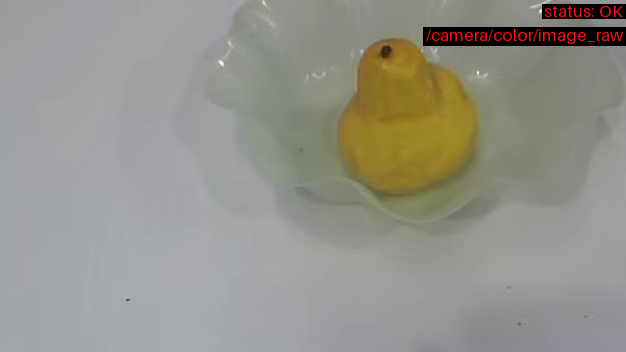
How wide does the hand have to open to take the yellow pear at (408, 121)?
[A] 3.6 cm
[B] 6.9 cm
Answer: B
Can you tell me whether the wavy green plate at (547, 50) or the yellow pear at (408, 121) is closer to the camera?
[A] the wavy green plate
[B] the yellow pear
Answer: B
